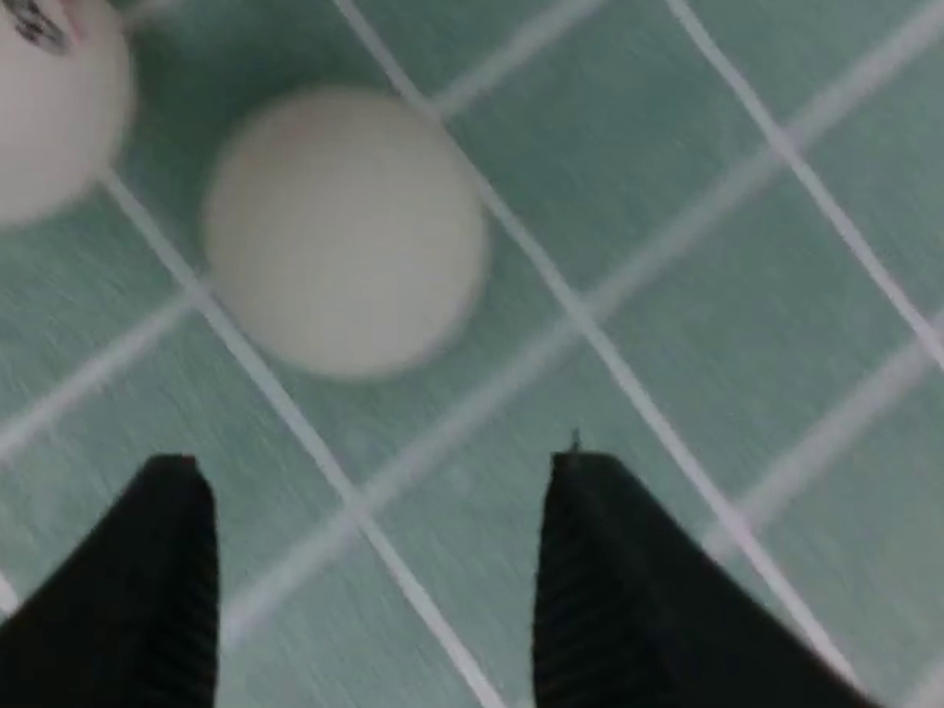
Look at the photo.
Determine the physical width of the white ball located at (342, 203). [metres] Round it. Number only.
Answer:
0.04
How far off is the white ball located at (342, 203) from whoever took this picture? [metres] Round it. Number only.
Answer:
0.19
